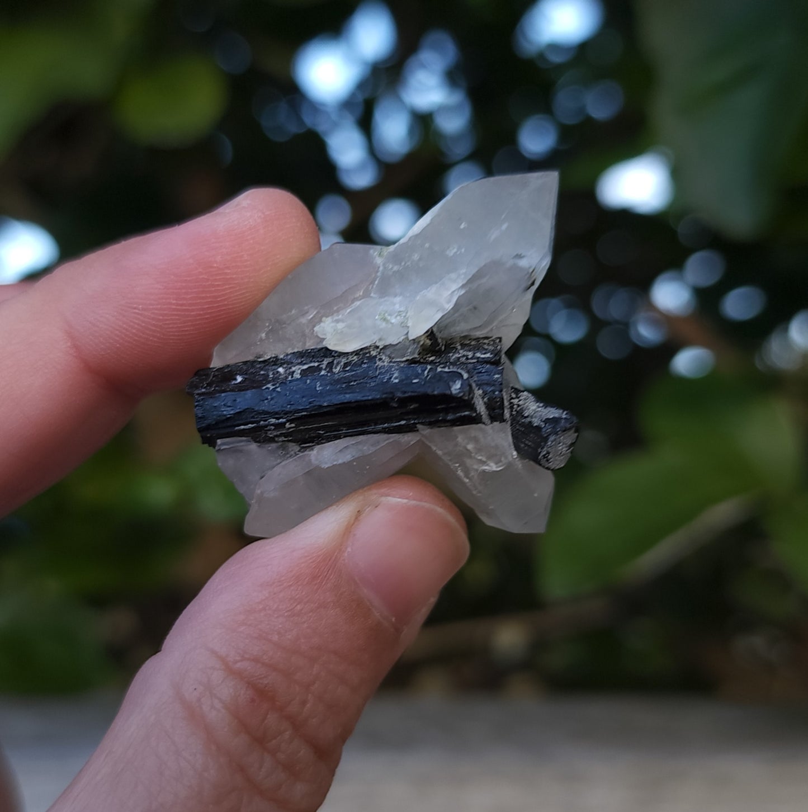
> In this image, is the mineral specimen narrower than 0.8 inches? True or false?
false
> In this image, is the black tourmaline crystal at column 376, row 400 narrower than 0.7 inches? True or false?
true
> What's the biggest dimension of the black tourmaline crystal at column 376, row 400?
1.4 inches
